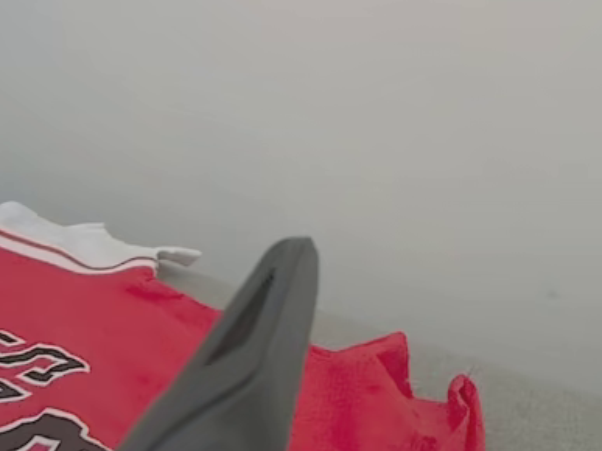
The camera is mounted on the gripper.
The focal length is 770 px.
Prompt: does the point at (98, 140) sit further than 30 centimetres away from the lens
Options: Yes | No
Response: Yes

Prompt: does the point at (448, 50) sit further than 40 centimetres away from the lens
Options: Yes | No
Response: Yes

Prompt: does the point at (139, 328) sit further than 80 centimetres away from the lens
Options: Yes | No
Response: No

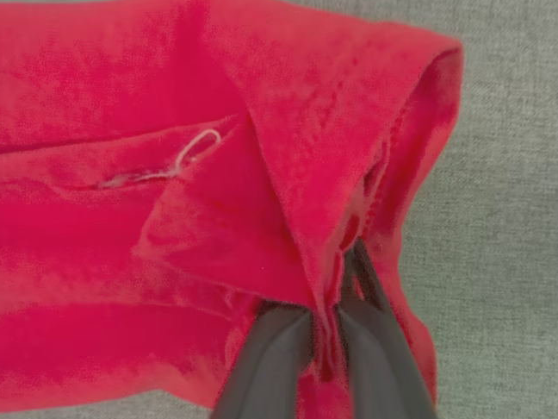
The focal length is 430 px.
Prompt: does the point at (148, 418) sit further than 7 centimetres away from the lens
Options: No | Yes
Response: Yes

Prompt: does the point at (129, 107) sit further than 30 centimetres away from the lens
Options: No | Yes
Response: No

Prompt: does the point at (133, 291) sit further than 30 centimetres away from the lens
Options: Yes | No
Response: No

